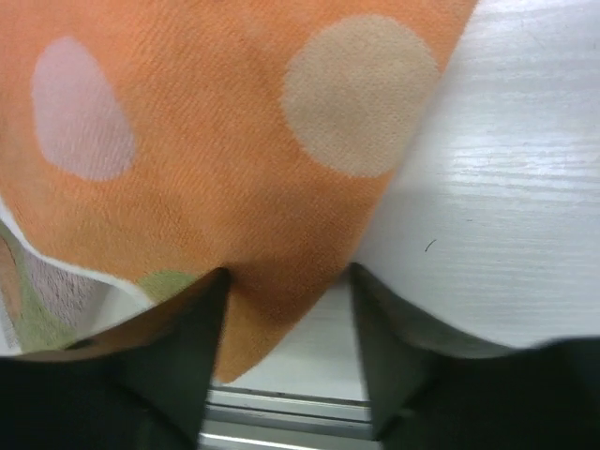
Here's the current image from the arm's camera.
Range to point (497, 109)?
Roughly 11.8 cm from the viewpoint.
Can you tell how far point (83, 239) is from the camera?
Depth: 13.9 cm.
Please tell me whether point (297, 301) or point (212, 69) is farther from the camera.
Point (297, 301) is farther.
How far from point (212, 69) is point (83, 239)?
~8.2 cm
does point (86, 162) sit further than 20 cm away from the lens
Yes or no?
No
